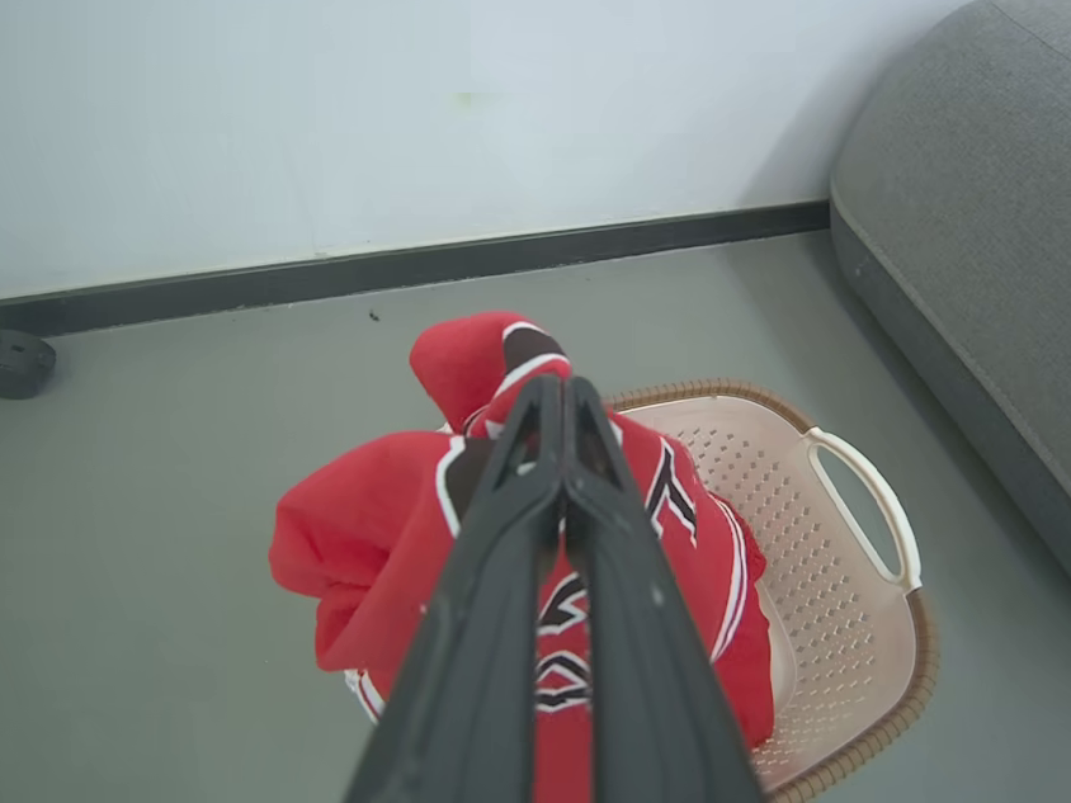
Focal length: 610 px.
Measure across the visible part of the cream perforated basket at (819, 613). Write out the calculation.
Real span: about 22.7 cm
Edge pixels: (726, 381), (875, 753)
Span in the image = sqrt((875 - 726)^2 + (753 - 381)^2) = 401 px
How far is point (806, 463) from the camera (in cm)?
41.2
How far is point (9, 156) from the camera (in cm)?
41.3
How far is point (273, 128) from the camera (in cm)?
46.0
